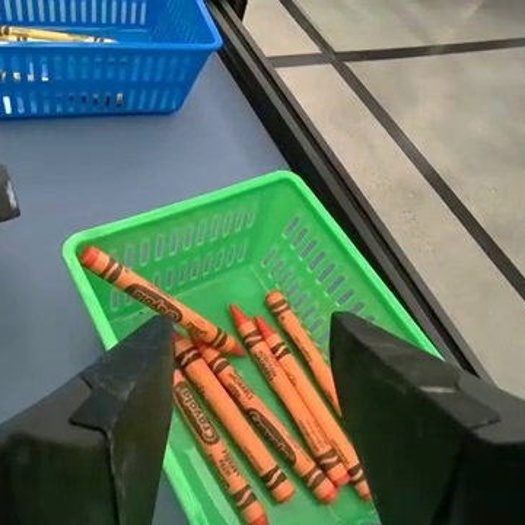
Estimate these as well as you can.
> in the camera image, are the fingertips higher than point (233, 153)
no
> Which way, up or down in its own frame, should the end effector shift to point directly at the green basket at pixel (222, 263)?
down
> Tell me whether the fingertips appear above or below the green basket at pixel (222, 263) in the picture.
below
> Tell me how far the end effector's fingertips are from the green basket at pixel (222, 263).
12.8 cm
